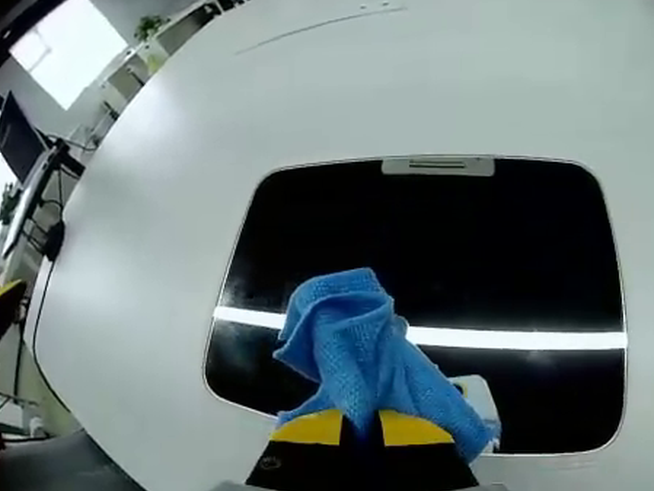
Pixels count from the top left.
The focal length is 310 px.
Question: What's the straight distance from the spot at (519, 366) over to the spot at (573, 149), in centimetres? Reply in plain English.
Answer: The distance of the spot at (519, 366) from the spot at (573, 149) is about 14.5 cm.

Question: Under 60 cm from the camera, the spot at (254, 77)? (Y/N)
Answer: Y.

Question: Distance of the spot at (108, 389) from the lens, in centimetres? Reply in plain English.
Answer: Looking through the camera, the spot at (108, 389) is about 20.0 cm away.

